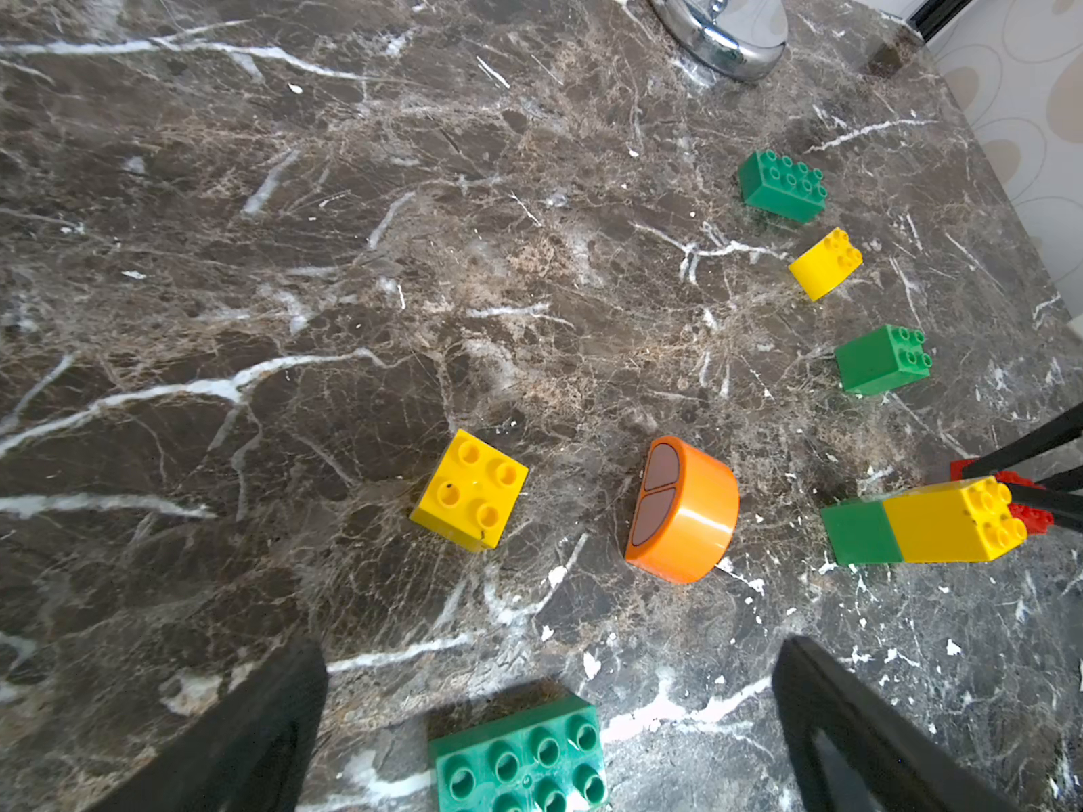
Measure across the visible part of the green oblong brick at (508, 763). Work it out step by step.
Actual span ≈ 6.2 cm
Edges: (434, 775), (602, 749)
Span in the image = √((602 - 434)² + (775 - 749)²) = 170 px
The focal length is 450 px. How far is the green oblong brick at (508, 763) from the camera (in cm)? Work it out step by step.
Distance = focal length × actual span / span in the image = 450 × 6.2 / 170 = 16.4 cm
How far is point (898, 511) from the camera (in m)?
0.237
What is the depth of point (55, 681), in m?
0.142
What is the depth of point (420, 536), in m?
0.193
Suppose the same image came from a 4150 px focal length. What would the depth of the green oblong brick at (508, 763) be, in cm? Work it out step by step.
Distance = focal length × actual span / span in the image = 4150 × 6.2 / 170 = 151.4 cm
